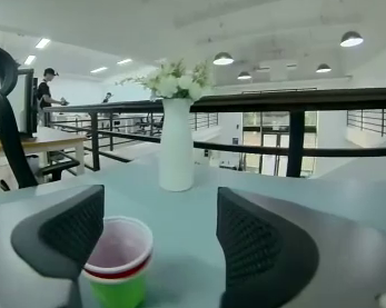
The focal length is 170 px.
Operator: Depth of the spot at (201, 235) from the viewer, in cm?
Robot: 30.0 centimeters.
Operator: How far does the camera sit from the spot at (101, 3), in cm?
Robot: 208.3 centimeters.
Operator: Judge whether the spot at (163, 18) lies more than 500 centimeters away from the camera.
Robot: No.
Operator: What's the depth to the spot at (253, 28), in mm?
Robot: 3831 millimeters.
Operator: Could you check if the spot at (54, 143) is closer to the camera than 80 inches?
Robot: Yes.
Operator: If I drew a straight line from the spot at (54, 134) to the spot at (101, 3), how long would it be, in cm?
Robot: 297.6 centimeters.
